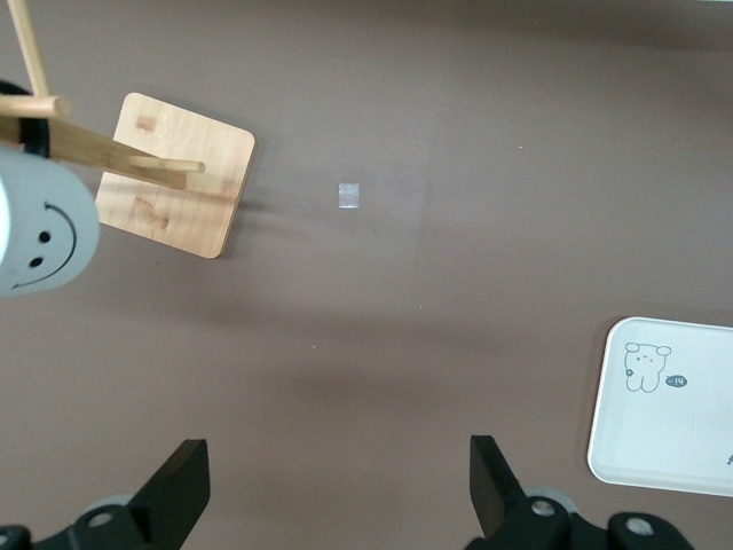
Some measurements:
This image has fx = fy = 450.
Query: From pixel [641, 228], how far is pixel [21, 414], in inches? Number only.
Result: 32.1
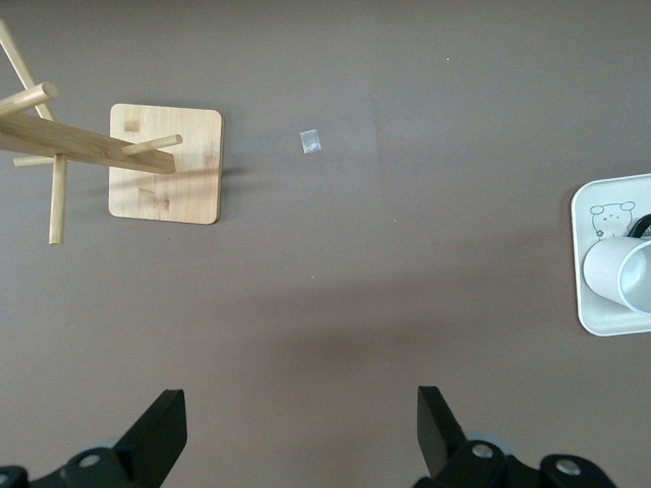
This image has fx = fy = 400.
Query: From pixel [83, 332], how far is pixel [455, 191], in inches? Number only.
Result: 23.3
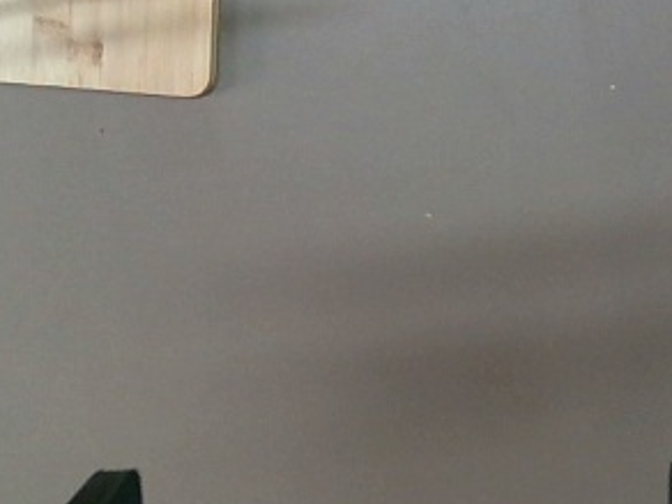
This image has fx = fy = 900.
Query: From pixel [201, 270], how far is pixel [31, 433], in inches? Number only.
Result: 6.7
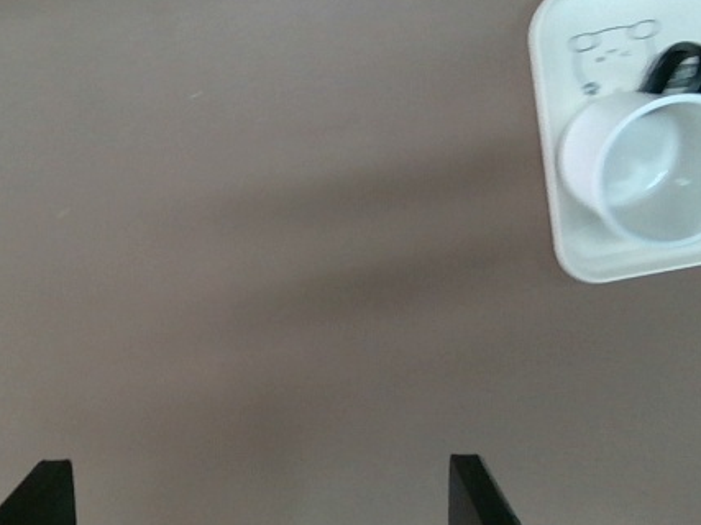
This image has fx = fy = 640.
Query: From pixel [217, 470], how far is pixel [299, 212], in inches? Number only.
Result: 9.6
